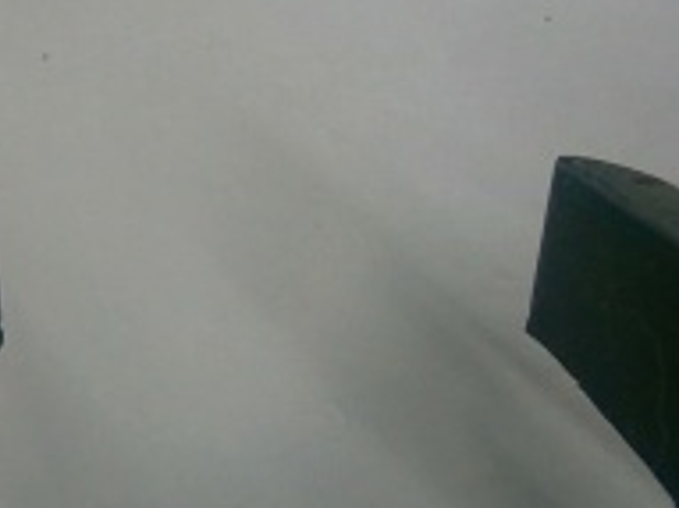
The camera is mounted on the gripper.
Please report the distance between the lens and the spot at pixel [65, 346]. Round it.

0.15 meters.

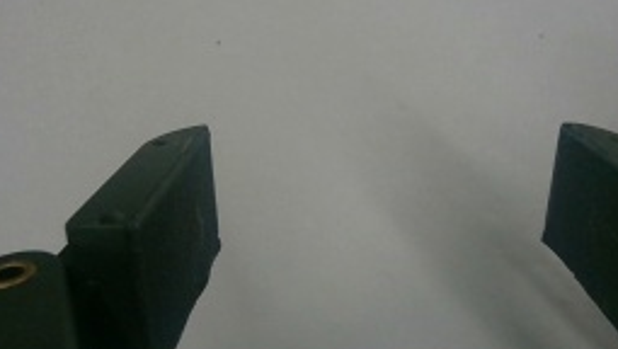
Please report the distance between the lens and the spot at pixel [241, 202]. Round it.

0.17 meters.

